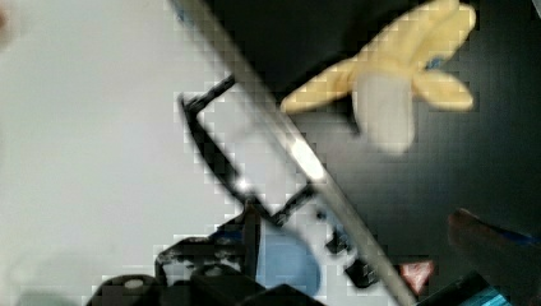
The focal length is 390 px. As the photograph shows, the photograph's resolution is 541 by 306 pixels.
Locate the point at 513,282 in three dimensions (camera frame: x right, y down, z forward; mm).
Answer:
(76, 43, 126)

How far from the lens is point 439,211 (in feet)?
1.430

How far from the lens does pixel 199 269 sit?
0.347ft

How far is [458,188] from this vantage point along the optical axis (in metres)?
0.436

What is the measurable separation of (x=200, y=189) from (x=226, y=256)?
1.071 ft

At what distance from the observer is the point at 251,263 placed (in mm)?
117

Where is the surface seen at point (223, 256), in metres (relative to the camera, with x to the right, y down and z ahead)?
(-0.015, 0.031, 0.114)

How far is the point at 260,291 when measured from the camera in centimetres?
9.3

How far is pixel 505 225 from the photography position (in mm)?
436

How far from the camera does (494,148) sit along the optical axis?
0.435 metres

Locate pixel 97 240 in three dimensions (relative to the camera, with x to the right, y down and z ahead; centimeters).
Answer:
(-19.6, 10.1, 43.3)

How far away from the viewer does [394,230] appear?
435 millimetres

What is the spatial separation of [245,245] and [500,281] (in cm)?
8.7

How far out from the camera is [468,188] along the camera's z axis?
0.436 m
